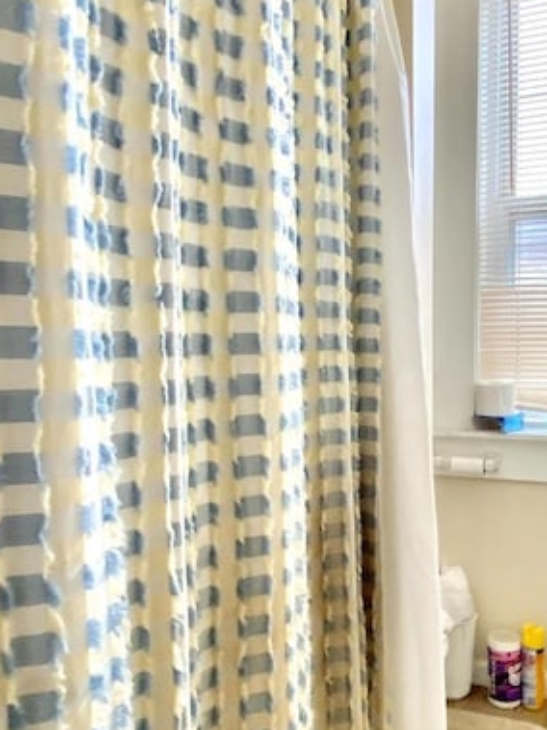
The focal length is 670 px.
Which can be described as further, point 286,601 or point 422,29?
point 422,29

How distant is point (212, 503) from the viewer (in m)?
0.83

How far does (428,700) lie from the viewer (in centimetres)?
111

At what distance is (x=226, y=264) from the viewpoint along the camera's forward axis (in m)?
0.84

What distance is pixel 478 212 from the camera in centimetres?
212

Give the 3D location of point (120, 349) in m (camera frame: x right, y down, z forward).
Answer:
(-0.14, -0.01, 0.70)

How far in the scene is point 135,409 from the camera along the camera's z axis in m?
0.70

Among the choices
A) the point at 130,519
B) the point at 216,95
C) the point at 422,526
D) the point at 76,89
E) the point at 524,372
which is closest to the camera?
the point at 76,89

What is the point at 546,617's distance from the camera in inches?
77.3

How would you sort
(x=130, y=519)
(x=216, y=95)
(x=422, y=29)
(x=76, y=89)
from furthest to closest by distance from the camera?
(x=422, y=29) > (x=216, y=95) > (x=130, y=519) > (x=76, y=89)

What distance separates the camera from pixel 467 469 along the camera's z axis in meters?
2.03

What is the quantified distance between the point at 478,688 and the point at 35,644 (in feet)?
6.28

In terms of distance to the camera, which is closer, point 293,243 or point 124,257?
point 124,257

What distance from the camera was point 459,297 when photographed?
7.08ft

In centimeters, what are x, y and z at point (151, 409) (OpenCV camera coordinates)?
(-12, 5, 71)

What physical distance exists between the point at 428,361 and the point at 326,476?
0.35m

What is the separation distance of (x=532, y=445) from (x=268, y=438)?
4.56 ft

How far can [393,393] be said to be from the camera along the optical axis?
1108 millimetres

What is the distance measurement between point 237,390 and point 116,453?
196mm

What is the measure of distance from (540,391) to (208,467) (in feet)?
4.98

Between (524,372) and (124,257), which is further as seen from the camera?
(524,372)

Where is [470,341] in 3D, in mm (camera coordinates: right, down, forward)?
(658, -70, 2135)

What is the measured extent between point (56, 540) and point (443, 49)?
2.10 meters
